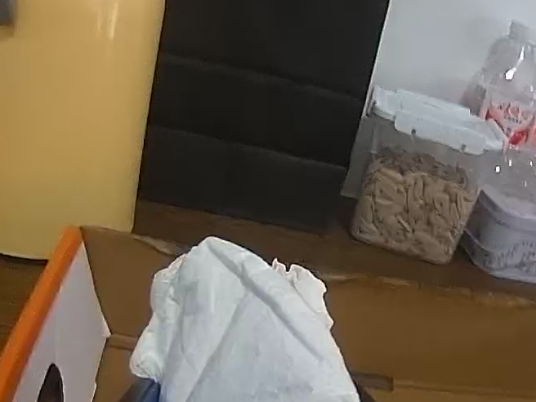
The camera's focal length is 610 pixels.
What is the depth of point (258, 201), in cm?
52.8
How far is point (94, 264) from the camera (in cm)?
31.2
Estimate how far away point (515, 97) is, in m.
0.56
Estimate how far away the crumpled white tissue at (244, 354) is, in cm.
14.2
